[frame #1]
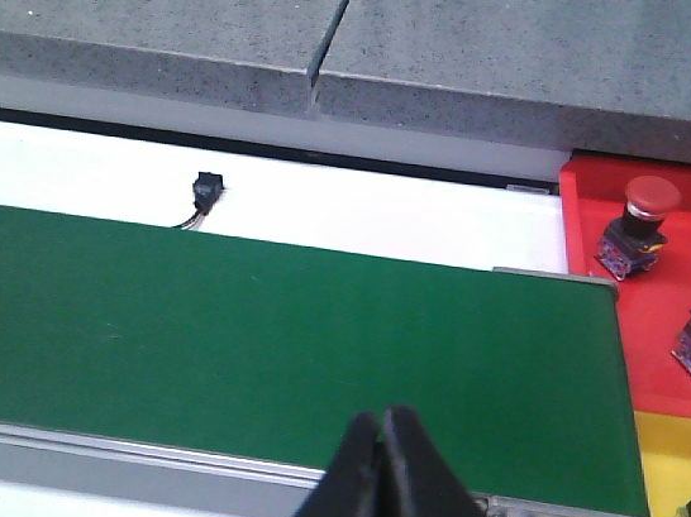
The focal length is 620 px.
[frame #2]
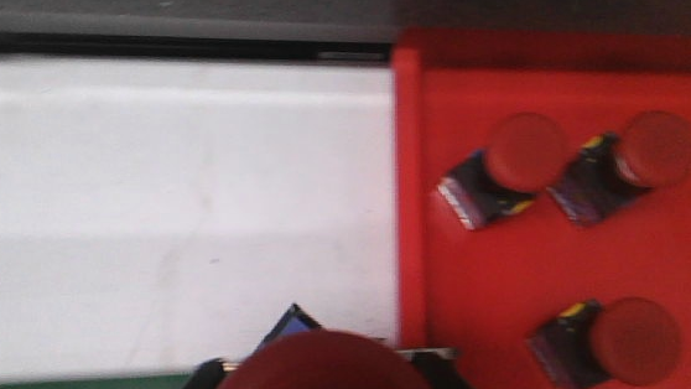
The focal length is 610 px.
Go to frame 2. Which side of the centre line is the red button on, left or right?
right
